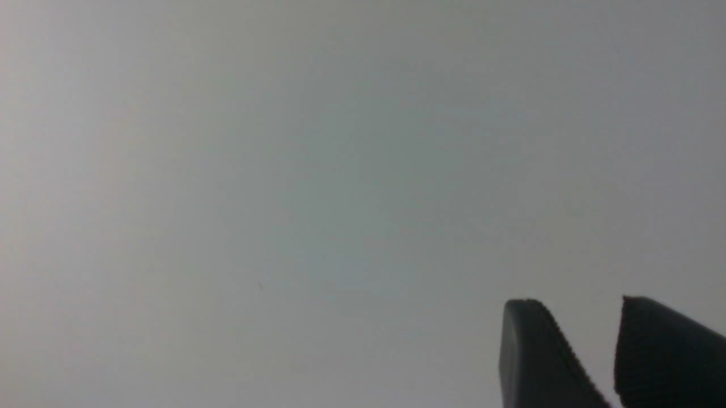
What's the camera's distance to the point at x=373, y=239?
Somewhere near 53.2 cm.
Estimate the distance from the camera to the point at x=211, y=326.
58.9 cm from the camera.
What's the spatial distance between the point at x=392, y=33 and the point at x=373, y=239?
About 20.3 cm.
If I'm looking through this camera, how far away is the point at x=392, y=33?
That's 48.6 cm.
If I'm looking through this camera, how far away is the point at x=203, y=144?
Roughly 54.1 cm from the viewpoint.
Is the point at x=261, y=152 more than 90 cm from where the picture was taken?
no
From the camera, how far is the point at x=33, y=91?
I'd estimate 55.9 cm.
